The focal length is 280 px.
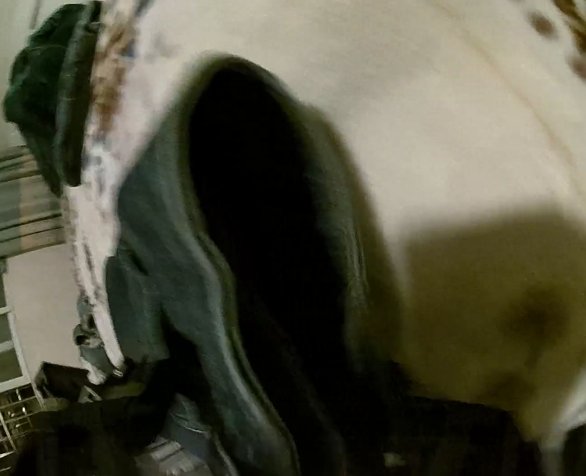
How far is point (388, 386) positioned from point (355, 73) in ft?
0.329

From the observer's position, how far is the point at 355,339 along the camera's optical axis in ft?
0.275

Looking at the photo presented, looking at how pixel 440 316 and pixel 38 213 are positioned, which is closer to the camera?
pixel 440 316

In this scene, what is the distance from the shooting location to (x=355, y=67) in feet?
0.225

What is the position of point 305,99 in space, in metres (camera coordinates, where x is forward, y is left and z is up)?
(0.082, -0.005, 0.045)

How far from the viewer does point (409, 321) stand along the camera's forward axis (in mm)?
81

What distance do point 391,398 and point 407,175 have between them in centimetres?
7.3

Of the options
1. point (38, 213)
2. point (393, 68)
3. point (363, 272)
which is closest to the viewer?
point (393, 68)

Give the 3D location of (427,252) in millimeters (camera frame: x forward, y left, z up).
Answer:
(73, -39, -3)

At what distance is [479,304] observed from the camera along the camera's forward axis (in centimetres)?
6.5

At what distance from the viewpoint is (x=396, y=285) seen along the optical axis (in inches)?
3.22

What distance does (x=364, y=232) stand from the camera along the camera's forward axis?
0.085m

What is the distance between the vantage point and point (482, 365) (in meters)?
0.066

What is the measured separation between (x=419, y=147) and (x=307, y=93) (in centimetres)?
3.9

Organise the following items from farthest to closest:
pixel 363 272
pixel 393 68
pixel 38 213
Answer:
pixel 38 213 → pixel 363 272 → pixel 393 68

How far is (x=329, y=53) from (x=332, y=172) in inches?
1.52

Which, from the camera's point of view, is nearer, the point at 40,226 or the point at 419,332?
the point at 419,332

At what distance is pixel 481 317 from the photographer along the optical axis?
6.5 centimetres

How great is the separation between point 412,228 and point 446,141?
0.027m

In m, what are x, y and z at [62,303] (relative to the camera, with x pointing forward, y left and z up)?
(1.377, 1.574, -0.413)

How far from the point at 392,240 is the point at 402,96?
0.042m

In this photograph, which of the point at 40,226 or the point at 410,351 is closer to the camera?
the point at 410,351

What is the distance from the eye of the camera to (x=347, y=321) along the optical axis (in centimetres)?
8.5
